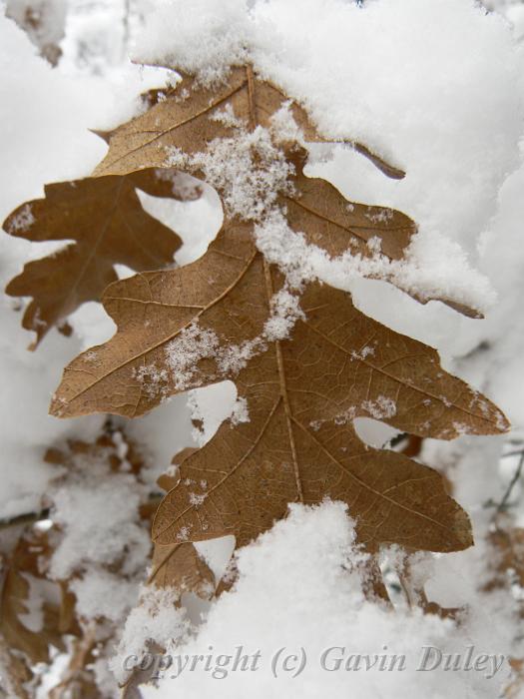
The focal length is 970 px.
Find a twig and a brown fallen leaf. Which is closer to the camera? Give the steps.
Twig: pixel (511, 484), depth ≈ 34.7 cm
Brown fallen leaf: pixel (274, 348), depth ≈ 22.4 cm
Compare the depths: 22.4 < 34.7
Answer: brown fallen leaf
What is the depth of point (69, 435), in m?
0.306
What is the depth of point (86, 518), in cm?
30.1
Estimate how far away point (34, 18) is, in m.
0.355
